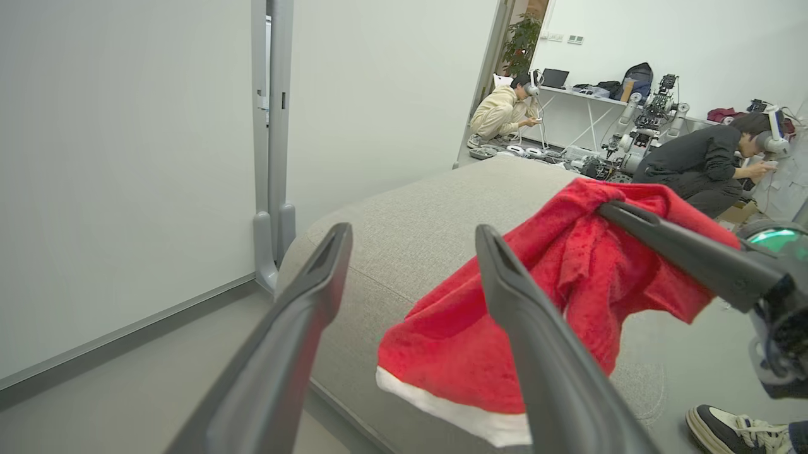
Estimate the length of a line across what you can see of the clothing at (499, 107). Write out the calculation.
Physical size ≈ 48.7 cm
Opposite edges: (491, 93), (514, 130)
Apparent size = √((514 − 491)² + (130 − 93)²) = 44 px
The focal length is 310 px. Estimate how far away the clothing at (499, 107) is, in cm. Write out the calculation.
Distance = focal length × physical size ÷ apparent size = 310 × 48.7 ÷ 44 = 343.1 cm
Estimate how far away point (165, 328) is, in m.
0.638
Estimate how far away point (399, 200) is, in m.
0.599
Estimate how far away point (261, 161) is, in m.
0.660
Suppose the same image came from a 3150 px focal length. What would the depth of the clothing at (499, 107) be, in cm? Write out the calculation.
Distance = focal length × physical size ÷ apparent size = 3150 × 48.7 ÷ 44 = 3486.5 cm
